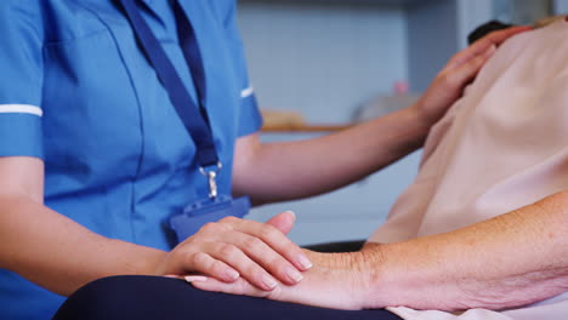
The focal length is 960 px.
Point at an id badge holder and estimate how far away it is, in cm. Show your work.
Pixel: (208, 210)
Endpoints: (172, 229), (246, 196)
Size in pixels = √((246 - 172)² + (229 - 196)²) = 81 px
Real size ≈ 9.5 cm
Distance from the camera = focal length · real size / size in pixels = 960 · 9.5 / 81 = 112.6 cm
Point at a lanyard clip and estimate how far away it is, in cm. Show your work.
Pixel: (211, 180)
Endpoints: (213, 198), (217, 163)
Size in pixels = √((217 - 213)² + (198 - 163)²) = 35 px
Real size ≈ 4.2 cm
Distance from the camera = focal length · real size / size in pixels = 960 · 4.2 / 35 = 115.2 cm
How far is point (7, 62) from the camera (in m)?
0.992
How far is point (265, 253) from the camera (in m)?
0.864
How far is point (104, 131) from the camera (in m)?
1.055
